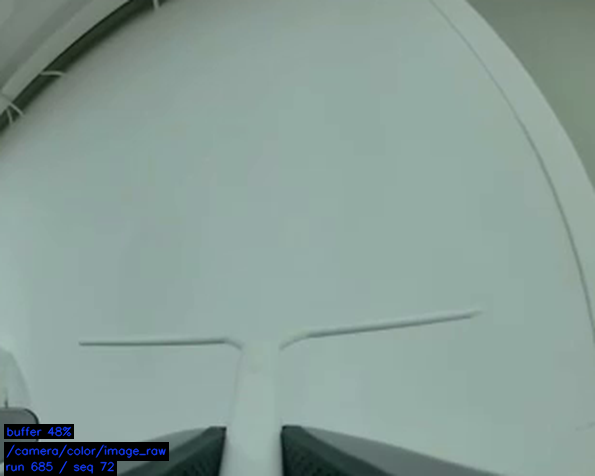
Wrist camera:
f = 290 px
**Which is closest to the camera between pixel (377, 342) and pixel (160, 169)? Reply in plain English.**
Pixel (377, 342), I think.

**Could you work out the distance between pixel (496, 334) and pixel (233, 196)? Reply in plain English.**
~21.2 inches

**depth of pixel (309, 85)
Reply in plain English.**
25.5 inches.

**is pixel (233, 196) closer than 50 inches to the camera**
Yes

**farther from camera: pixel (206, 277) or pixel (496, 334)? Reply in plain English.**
Pixel (206, 277), it's more distant.

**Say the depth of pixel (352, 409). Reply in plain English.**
Maybe 16.1 inches.

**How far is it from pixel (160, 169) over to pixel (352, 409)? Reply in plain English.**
My estimate is 26.9 inches.

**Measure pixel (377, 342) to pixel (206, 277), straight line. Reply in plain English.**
Close to 13.4 inches.

